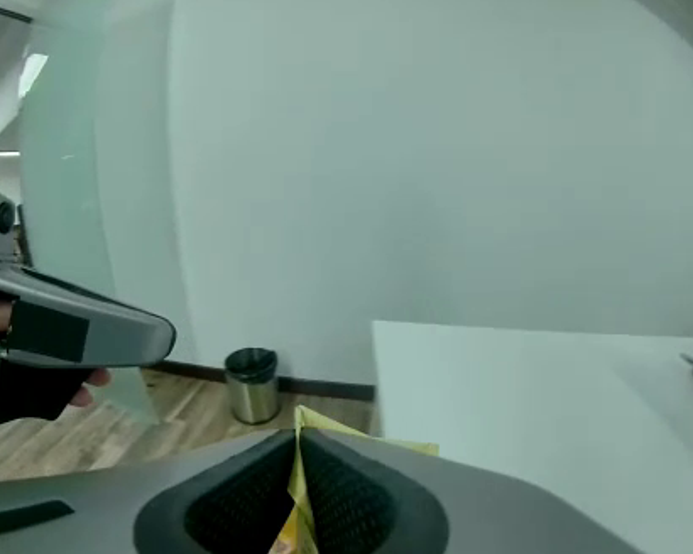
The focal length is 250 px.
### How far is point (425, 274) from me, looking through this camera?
43.0 inches

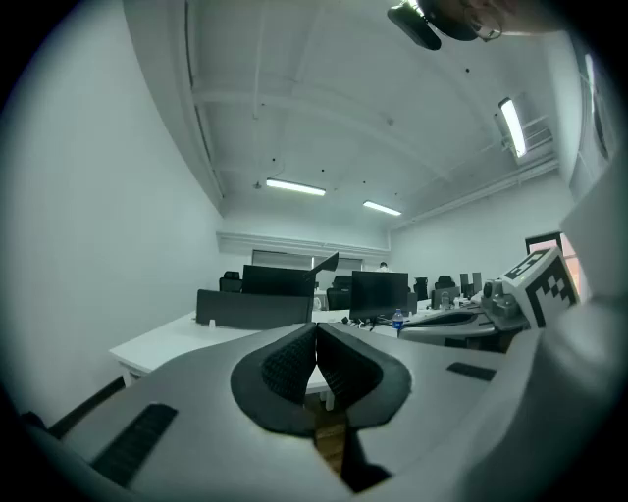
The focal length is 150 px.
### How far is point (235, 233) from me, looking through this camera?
131.1 inches

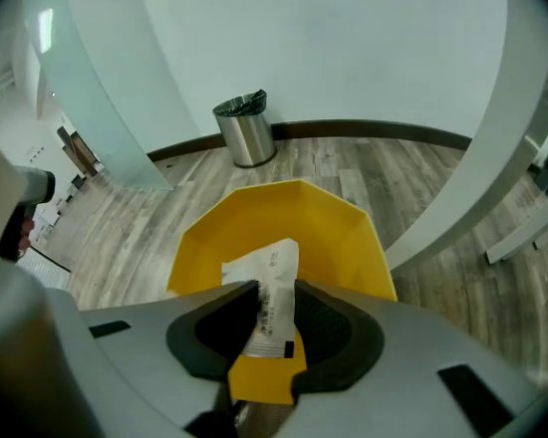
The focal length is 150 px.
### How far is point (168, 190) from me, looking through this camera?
29.8 inches

